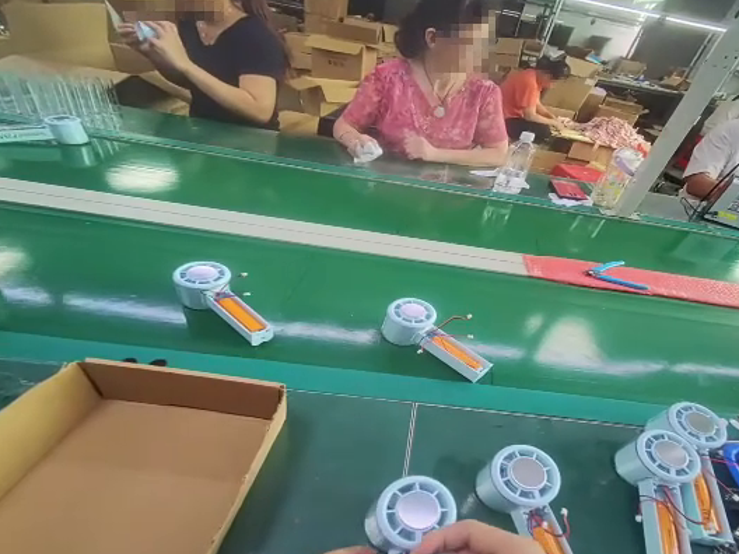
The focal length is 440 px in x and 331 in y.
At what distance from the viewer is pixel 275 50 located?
134.3 cm

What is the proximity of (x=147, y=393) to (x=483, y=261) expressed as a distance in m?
0.527

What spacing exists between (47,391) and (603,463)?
503 mm

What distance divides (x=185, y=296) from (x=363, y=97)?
92.1 cm

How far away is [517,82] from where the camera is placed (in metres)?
2.726

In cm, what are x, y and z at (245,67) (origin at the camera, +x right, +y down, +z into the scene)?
(-34.6, -81.1, 135.6)

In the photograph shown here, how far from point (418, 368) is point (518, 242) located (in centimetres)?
81.8

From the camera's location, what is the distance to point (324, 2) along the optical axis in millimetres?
4231

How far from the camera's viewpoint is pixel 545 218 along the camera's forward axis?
43.02 inches

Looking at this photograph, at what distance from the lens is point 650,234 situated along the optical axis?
109.3 centimetres

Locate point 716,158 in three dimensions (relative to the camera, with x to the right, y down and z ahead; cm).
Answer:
(120.3, -55.4, 133.4)

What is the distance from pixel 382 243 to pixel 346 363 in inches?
12.49

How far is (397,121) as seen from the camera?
1183 millimetres

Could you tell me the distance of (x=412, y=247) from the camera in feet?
2.508

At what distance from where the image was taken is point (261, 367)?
0.514 metres

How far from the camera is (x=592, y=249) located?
4.013ft

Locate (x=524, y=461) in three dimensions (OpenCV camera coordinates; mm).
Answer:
(130, 204, 350)
